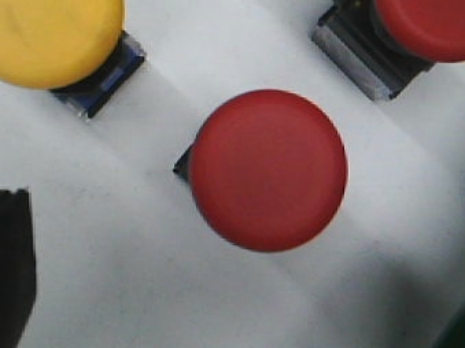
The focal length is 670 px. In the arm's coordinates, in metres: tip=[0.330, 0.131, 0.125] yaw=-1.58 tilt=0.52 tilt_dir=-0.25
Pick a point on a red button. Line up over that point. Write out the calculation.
Red button: pixel (268, 171)
Going straight down, the gripper lands at: (232, 245)
Error right in the picture ~ 0.008 m
Error up in the picture ~ 0.017 m
Picture right, in the arm's axes = (cos(yaw), sin(yaw)) = (cos(-1.58), sin(-1.58)) = (-0.009, -1.000)
Picture up, in the arm's axes = (-sin(yaw), cos(yaw)) = (1.000, -0.009)
Move = error right * picture right + error up * picture up = 0.008 * (-0.009, -1.000) + 0.017 * (1.000, -0.009) = (0.017, -0.008) m
Target = tip + move = (0.330, 0.131) + (0.017, -0.008) = (0.347, 0.123) m
Length of the move = sqrt(0.017**2 + (-0.008)**2) = 0.019 m
Lined up already (within 0.02 m)? 0.019 < 0.02, so yes
